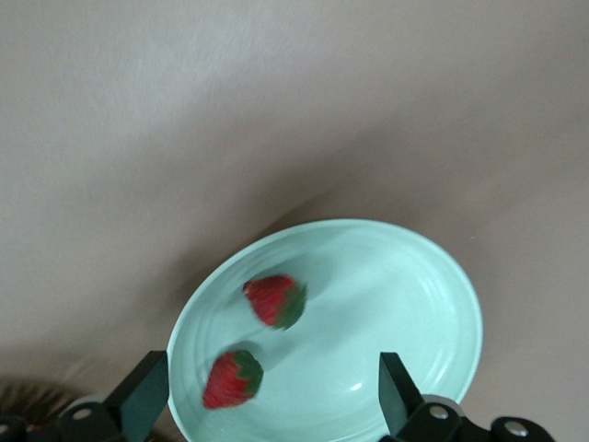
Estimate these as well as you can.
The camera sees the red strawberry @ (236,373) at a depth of 219 mm.
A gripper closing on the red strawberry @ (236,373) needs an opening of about 33 mm.
